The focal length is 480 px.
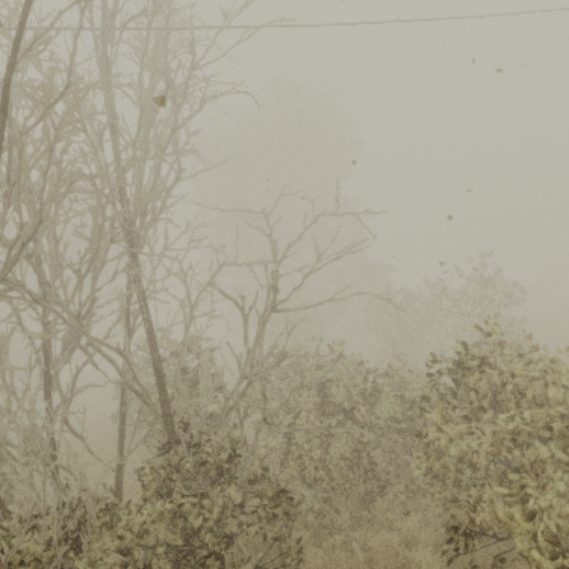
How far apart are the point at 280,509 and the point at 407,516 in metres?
2.92

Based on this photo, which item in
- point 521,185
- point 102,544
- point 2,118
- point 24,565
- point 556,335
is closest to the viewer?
point 2,118

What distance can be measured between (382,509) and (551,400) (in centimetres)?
388

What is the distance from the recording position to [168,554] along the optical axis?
708 cm

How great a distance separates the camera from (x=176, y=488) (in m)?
7.12

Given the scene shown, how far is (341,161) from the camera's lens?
34785 mm

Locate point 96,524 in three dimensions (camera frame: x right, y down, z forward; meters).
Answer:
(-2.46, 3.02, 6.57)

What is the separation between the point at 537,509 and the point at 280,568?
13.0 feet

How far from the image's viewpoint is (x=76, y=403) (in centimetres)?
2575

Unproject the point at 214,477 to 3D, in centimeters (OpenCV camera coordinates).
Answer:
(-111, 283, 775)

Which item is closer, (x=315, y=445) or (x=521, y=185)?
(x=315, y=445)

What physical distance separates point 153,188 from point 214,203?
24.9m

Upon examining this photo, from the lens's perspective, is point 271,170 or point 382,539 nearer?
point 382,539

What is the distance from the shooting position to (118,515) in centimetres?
722

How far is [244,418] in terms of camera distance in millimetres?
6824

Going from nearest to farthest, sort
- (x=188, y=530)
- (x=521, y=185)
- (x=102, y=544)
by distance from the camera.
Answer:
(x=102, y=544), (x=188, y=530), (x=521, y=185)

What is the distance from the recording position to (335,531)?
9198 millimetres

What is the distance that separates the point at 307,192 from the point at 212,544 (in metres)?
30.4

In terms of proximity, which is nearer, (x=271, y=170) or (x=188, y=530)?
(x=188, y=530)

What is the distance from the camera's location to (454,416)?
22.3 feet

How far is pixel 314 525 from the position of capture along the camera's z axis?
891 cm
